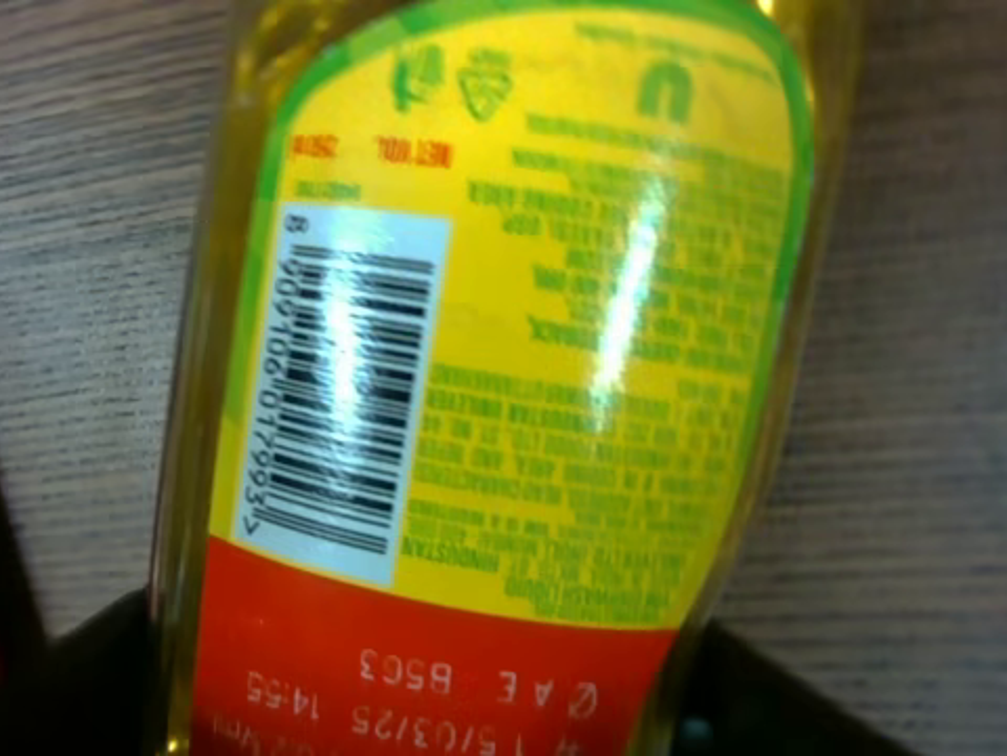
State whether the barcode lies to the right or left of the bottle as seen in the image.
left

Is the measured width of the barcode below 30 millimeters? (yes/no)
Yes.

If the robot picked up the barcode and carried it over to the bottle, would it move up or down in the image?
up

